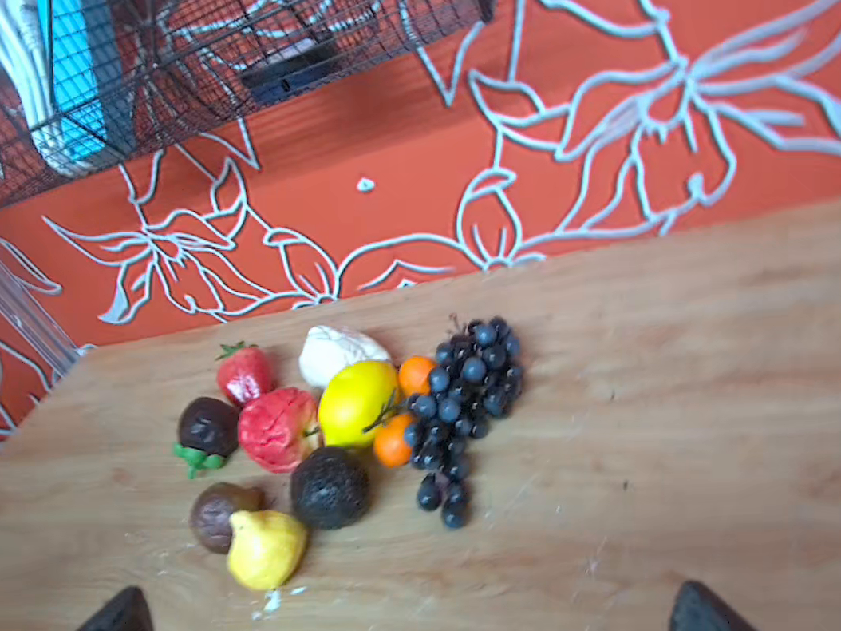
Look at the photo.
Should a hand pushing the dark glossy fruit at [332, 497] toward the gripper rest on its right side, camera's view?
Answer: No.
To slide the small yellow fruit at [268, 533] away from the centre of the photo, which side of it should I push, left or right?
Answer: Right.
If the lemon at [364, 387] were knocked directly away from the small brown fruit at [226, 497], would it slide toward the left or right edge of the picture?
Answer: Right.
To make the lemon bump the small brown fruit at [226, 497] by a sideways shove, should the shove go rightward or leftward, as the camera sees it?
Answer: Leftward.
